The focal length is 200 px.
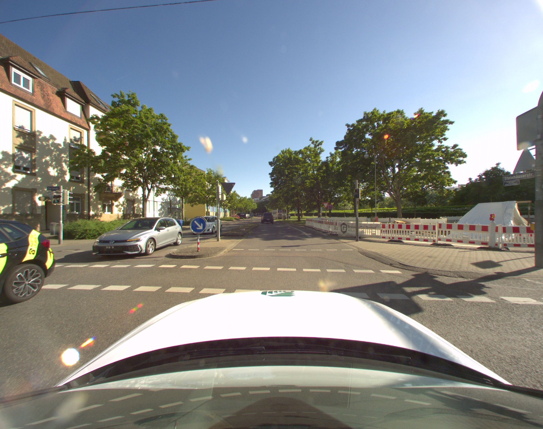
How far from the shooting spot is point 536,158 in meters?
5.75

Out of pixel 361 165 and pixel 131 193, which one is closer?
pixel 361 165

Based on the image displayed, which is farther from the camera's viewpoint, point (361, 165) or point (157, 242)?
point (361, 165)

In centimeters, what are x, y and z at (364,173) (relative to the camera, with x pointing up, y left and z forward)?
(491, -1107, 2530)

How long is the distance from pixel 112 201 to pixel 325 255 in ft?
96.4

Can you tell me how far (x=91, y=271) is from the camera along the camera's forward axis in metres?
5.41

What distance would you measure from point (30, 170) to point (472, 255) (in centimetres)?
3023

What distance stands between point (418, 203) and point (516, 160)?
87.0 feet

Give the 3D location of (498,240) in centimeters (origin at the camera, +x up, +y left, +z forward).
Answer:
(-141, -1190, 1083)

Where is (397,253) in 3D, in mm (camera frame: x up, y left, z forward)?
(-1441, -4420, 7336)

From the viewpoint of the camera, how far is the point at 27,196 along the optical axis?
1728 centimetres

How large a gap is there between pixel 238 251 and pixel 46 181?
73.3ft

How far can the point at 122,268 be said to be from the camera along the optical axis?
19.0ft

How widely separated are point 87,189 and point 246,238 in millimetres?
22046

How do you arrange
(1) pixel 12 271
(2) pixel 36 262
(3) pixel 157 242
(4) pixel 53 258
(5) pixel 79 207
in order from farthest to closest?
(5) pixel 79 207 > (3) pixel 157 242 > (4) pixel 53 258 > (2) pixel 36 262 > (1) pixel 12 271

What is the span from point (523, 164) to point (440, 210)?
39587 mm

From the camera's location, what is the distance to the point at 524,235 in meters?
11.4

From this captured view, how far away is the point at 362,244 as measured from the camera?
9.89 m

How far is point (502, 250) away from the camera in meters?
7.74

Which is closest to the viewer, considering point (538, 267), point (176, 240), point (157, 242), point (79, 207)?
point (538, 267)

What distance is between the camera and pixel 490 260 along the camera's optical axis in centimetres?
632

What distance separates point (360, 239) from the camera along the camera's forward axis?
39.7 feet

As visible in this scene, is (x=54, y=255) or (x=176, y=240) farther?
(x=176, y=240)
